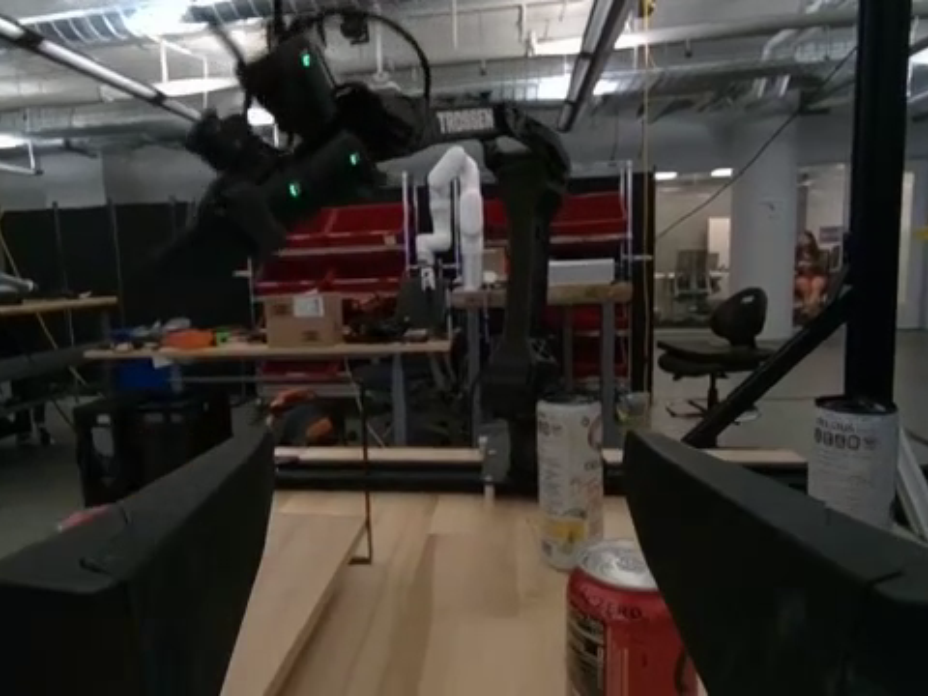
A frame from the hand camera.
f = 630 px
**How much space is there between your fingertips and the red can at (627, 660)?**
About 24.5 centimetres.

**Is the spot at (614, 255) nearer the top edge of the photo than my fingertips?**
Yes.

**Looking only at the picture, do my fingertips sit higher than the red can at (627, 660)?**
Yes.

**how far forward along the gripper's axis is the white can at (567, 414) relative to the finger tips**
I'd say 38.7 centimetres.

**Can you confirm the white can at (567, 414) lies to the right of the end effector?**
yes

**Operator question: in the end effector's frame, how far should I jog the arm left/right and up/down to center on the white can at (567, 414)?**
Shift 12.5 centimetres to the right and 17.5 centimetres down.

